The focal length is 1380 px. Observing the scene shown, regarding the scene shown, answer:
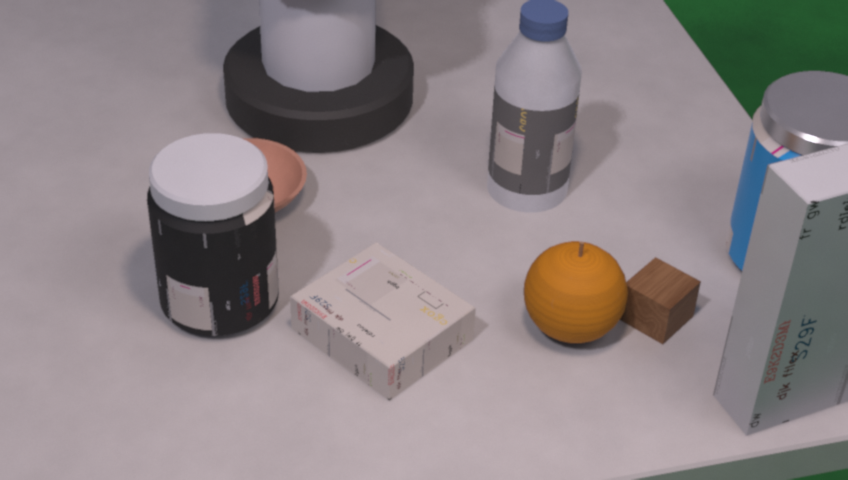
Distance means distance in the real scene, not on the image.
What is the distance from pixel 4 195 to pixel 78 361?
0.17 m

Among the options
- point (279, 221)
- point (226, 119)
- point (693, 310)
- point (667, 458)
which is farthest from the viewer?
point (226, 119)

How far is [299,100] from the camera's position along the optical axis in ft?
3.15

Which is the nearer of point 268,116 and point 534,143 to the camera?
point 534,143

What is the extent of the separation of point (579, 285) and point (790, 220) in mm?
147

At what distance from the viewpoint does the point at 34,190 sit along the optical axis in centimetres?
93.1

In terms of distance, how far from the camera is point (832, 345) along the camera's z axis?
0.76 meters

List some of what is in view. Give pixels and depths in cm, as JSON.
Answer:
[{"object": "block", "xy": [660, 300], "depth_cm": 82.2}, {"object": "jar", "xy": [213, 234], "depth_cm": 77.1}]

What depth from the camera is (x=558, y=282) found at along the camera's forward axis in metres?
0.80

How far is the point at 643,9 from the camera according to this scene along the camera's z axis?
3.732 feet

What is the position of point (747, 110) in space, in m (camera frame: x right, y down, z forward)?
(0.517, -0.207, 2.208)

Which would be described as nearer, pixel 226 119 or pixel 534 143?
pixel 534 143

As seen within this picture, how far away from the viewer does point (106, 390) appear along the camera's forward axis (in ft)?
2.60

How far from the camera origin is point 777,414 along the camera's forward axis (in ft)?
2.56

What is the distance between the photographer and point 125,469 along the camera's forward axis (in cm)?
74.8

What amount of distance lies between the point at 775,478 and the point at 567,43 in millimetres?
294

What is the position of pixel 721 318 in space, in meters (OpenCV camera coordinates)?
(0.184, 0.049, 0.854)

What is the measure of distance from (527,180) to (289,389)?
22.4cm
